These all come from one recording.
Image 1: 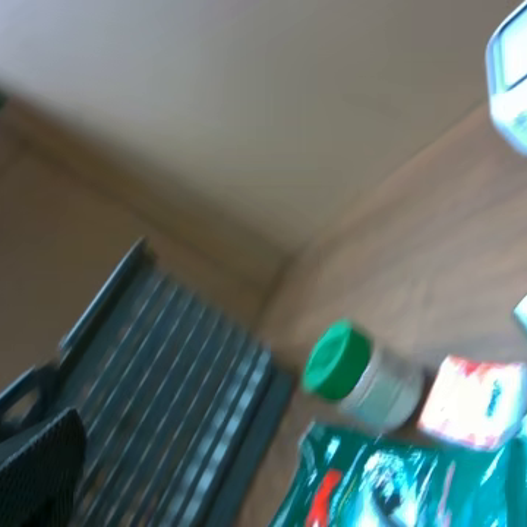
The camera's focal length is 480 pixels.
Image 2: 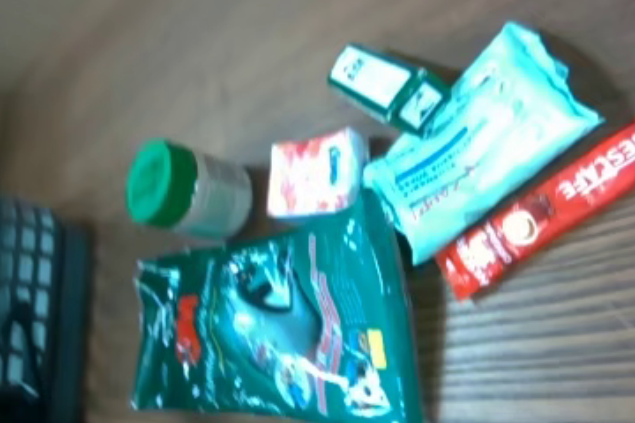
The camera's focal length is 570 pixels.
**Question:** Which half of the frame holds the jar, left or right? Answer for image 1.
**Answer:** right

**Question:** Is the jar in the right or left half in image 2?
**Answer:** left

